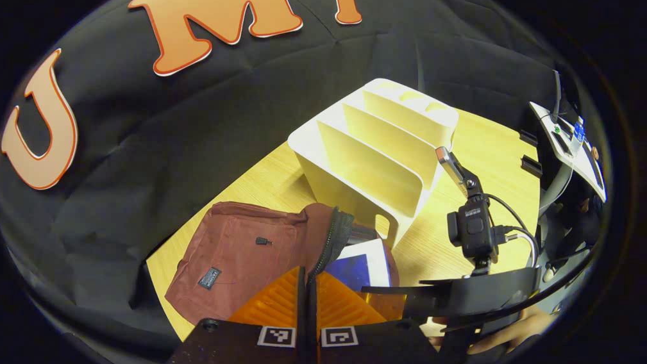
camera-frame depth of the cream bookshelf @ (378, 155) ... 13.1 in.
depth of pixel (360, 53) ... 24.3 in.
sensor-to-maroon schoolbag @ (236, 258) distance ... 12.7 in.
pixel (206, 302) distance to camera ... 9.7 in.
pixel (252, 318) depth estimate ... 2.8 in.
